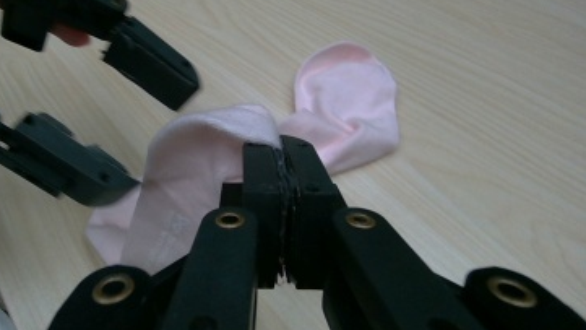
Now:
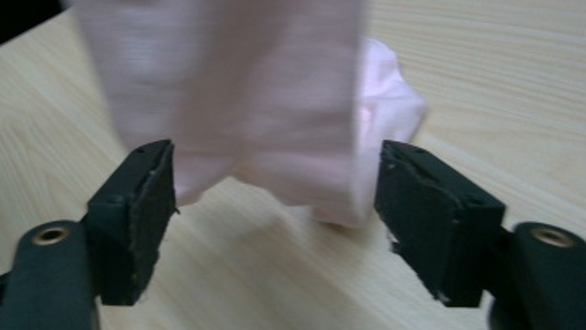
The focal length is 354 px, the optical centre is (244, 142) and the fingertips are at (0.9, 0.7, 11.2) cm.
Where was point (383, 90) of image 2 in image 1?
[373, 116]
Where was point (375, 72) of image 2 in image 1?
[372, 97]
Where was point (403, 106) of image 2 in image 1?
[381, 133]
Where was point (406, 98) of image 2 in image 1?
[387, 129]
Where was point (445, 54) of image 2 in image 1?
[436, 90]
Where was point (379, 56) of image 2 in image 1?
[380, 81]
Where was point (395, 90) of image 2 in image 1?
[382, 120]
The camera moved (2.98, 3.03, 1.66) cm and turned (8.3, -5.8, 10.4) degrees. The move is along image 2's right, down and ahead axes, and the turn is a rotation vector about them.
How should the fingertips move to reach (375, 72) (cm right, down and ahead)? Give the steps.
Same point in image 1: (372, 97)
Lens distortion: small
With the camera's turn undone = (372, 97) rotated by (-8.3, 5.8, -10.4) degrees = (406, 121)
Parallax in y = 121 - 72 = 49 px
Pixels from centre = 121 - 142 = -21 px
Depth = (focal length * move down - pixels from centre * move ahead) / parallax = (354 * 3.03 - (-21) * 1.66) / 49 = (1072.62 - (-34.86)) / 49 = 1107.48 / 49 = 22.6 cm
Right of the camera = (x - centre x) * depth / focal length = (375 - 244) * 22.6 / 354 = 8.4 cm
Down from the camera = (y - centre y) * depth / focal length = (72 - 142) * 22.6 / 354 = -4.5 cm
Offset = (right, down, depth) - fingertips = (8.4, -4.5, 22.6) - (0.9, 0.7, 11.2) = (7.5, -5.2, 11.4) cm
Between the fingers? no
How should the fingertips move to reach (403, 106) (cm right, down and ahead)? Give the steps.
Same point in image 1: (381, 133)
Lens distortion: small
With the camera's turn undone = (381, 133) rotated by (-8.3, 5.8, -10.4) degrees = (425, 156)
Parallax in y = 156 - 106 = 50 px
Pixels from centre = 156 - 142 = 14 px
Depth = (focal length * move down - pixels from centre * move ahead) / parallax = (354 * 3.03 - 14 * 1.66) / 50 = (1072.62 - 23.24) / 50 = 1049.38 / 50 = 21.0 cm
Right of the camera = (x - centre x) * depth / focal length = (403 - 244) * 21.0 / 354 = 9.4 cm
Down from the camera = (y - centre y) * depth / focal length = (106 - 142) * 21.0 / 354 = -2.1 cm
Offset = (right, down, depth) - fingertips = (9.4, -2.1, 21.0) - (0.9, 0.7, 11.2) = (8.5, -2.8, 9.8) cm
Between the fingers? no
